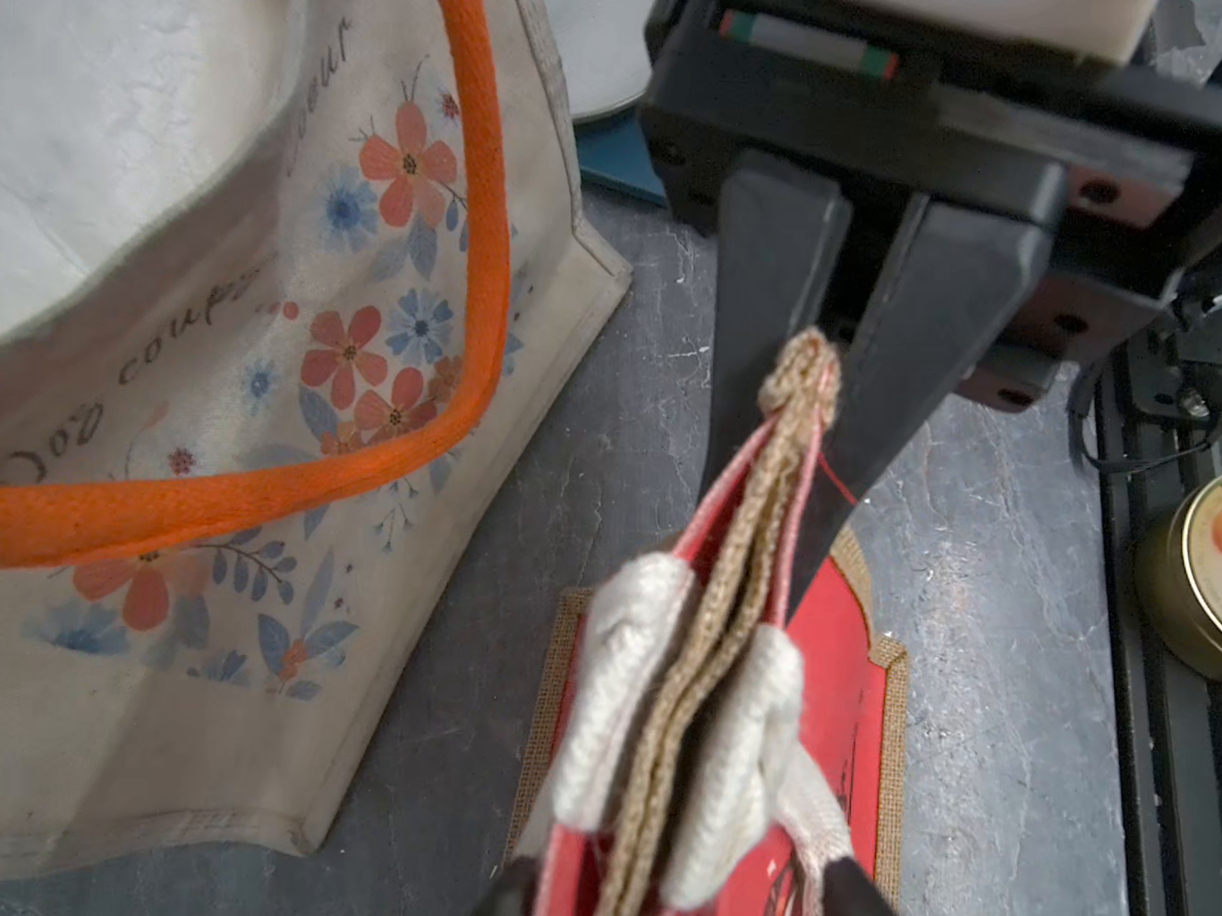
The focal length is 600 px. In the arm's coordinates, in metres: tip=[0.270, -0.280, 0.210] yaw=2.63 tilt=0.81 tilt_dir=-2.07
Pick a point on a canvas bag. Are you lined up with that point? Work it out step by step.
Canvas bag: pixel (110, 703)
Spot straight below the gripper: (686, 876)
Gap right in the picture ≈ -0.179 m
Gap up in the picture ≈ 0.033 m
Picture right, in the arm's axes = (cos(yaw), sin(yaw)) = (cos(2.63), sin(2.63)) = (-0.872, 0.490)
Picture up, in the arm's axes = (-sin(yaw), cos(yaw)) = (-0.490, -0.872)
Move = gap right × picture right + gap up × picture up = -0.179 × (-0.872, 0.490) + 0.033 × (-0.490, -0.872) = (0.140, -0.116) m
New position = tip + move = (0.270, -0.280) + (0.140, -0.116) = (0.410, -0.396) m
Length of the move = √(0.140² + (-0.116)²) = 0.182 m
Lined up (within 0.02 m)? 0.182 ≥ 0.02, so no
